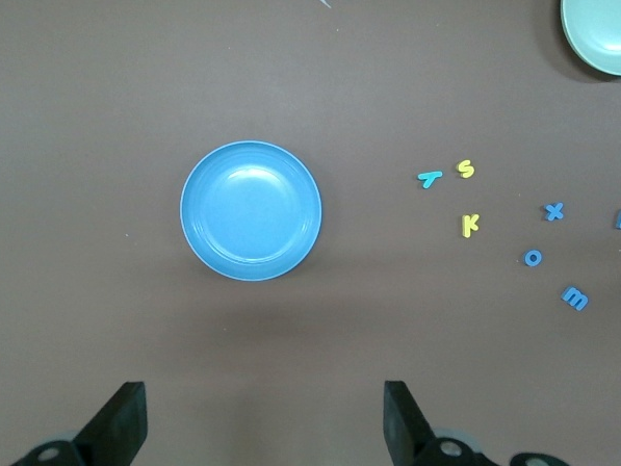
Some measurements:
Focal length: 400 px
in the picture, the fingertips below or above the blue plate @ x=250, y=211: below
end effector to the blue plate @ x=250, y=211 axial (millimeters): 423
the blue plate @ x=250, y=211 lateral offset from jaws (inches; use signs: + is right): -2
